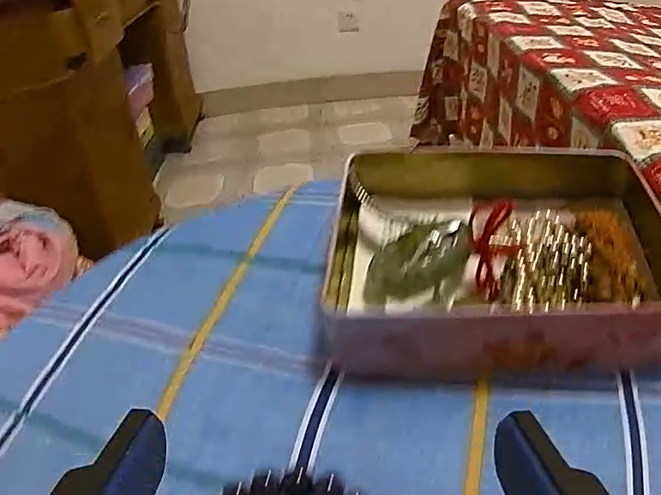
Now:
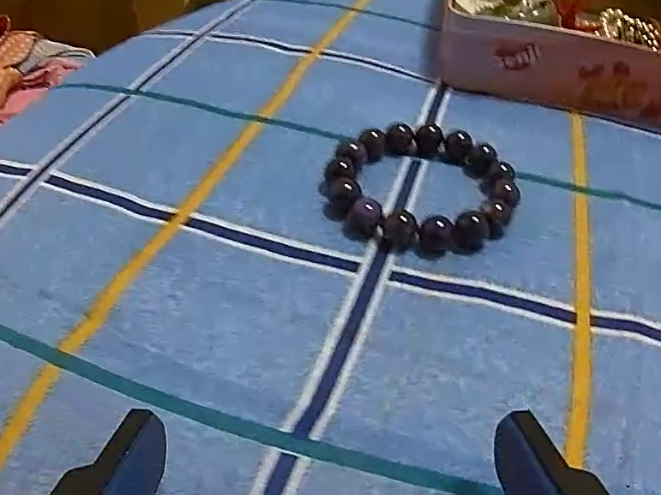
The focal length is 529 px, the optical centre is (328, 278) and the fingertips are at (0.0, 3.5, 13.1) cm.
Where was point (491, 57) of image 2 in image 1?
[381, 349]
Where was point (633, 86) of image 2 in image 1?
[551, 348]
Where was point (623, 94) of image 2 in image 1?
[541, 357]
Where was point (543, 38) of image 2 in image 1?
[437, 325]
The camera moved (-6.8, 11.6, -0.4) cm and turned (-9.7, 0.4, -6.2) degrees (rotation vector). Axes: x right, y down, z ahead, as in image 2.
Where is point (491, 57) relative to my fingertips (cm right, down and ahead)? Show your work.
Same point in image 1: (381, 349)
Lens distortion: too large to triangulate
Depth ≈ 26.6 cm
Right of the camera ≈ 9.1 cm
Down from the camera ≈ -12.3 cm
From the fingertips = (right, down, depth) − fingertips = (9.1, -12.3, 26.6) − (0.0, 3.5, 13.1) = (9.1, -15.8, 13.5) cm
Between the fingers? no
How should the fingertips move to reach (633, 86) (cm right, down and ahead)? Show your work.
Same point in image 1: (551, 348)
Lens distortion: too large to triangulate
Depth ≈ 25.4 cm
Right of the camera ≈ 17.7 cm
Down from the camera ≈ -11.1 cm
From the fingertips = (right, down, depth) − fingertips = (17.7, -11.1, 25.4) − (0.0, 3.5, 13.1) = (17.7, -14.6, 12.3) cm
Between the fingers? no
